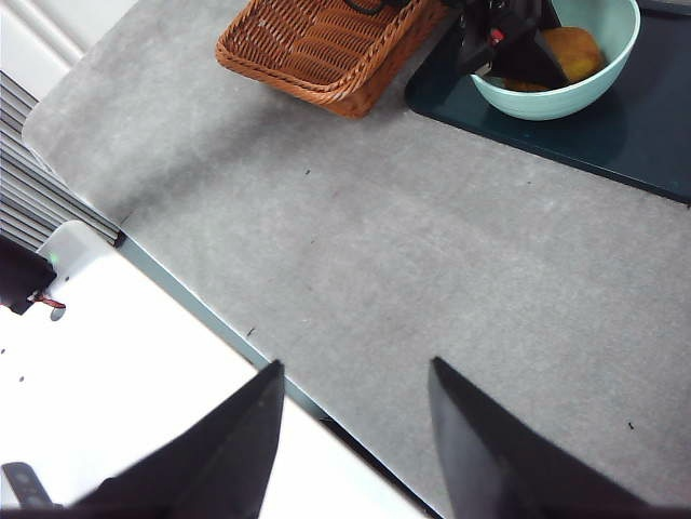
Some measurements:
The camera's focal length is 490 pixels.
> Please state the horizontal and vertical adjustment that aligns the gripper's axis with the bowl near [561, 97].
14 cm right / 5 cm up
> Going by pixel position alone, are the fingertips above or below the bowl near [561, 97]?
below
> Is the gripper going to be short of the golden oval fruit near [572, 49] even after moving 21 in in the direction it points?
nope
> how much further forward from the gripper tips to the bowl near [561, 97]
24 cm
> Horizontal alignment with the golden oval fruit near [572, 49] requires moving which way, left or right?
right
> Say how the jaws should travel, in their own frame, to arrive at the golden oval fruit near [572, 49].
15 cm right / 8 cm up / 27 cm forward
